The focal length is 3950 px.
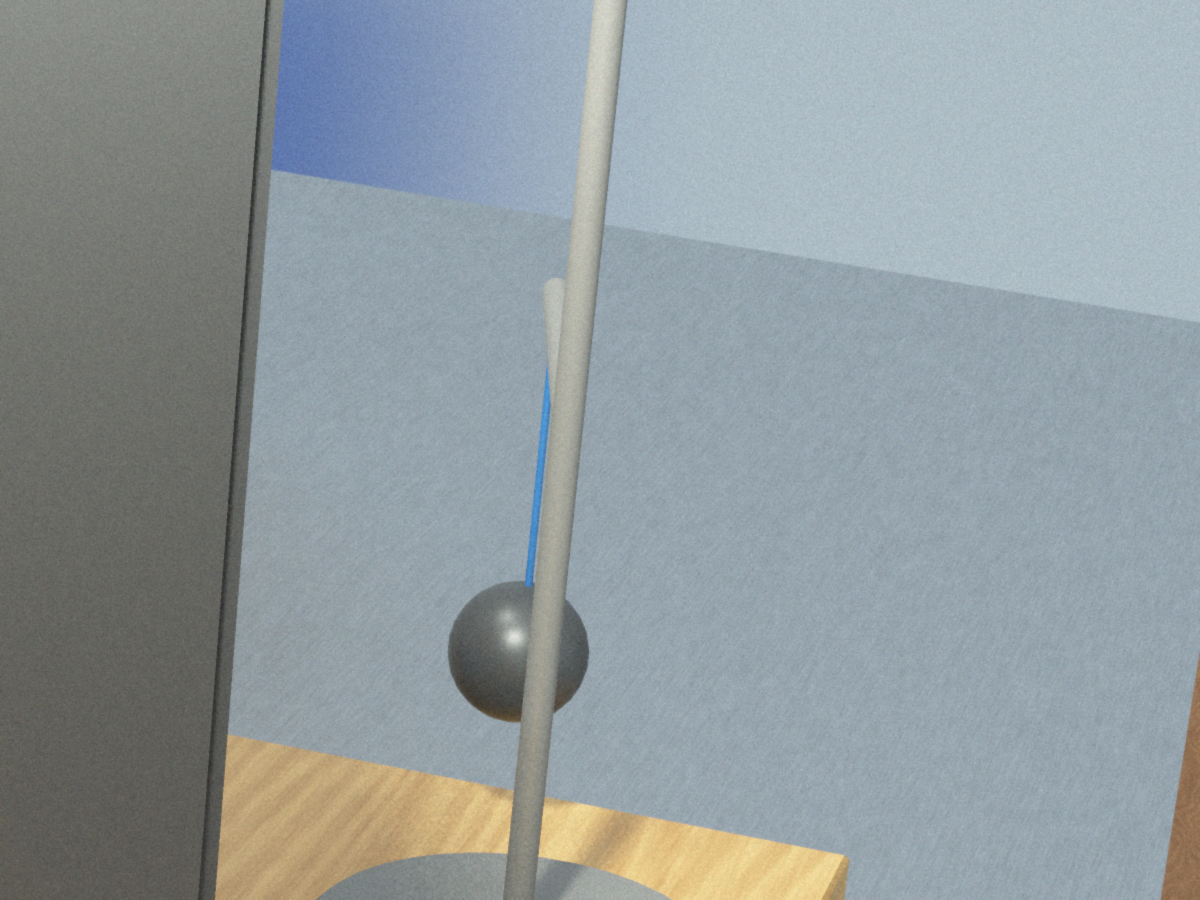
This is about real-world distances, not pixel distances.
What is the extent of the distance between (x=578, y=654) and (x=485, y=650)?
0.036 meters

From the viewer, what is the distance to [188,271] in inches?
39.62

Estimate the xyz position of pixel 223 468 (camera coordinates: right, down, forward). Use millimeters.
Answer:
(-98, 5, 1025)

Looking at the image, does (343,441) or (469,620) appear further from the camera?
(343,441)

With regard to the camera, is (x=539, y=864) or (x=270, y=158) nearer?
(x=270, y=158)

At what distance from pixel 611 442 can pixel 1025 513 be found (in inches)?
20.74

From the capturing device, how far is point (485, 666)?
1473 mm

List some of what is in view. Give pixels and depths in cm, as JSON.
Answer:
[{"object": "ball", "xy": [503, 651], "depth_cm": 147.1}]

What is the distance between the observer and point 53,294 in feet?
3.289

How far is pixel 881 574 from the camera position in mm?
4595

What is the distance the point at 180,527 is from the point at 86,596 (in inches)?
1.21

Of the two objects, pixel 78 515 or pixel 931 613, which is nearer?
pixel 78 515

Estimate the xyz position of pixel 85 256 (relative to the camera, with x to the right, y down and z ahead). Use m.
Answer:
(-0.130, -0.049, 1.001)

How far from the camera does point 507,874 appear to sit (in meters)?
1.401

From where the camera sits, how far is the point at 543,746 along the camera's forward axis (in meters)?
1.384

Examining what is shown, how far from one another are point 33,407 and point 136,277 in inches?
1.70

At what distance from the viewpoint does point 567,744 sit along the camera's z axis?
400.6 centimetres

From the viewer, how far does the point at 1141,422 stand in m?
5.280
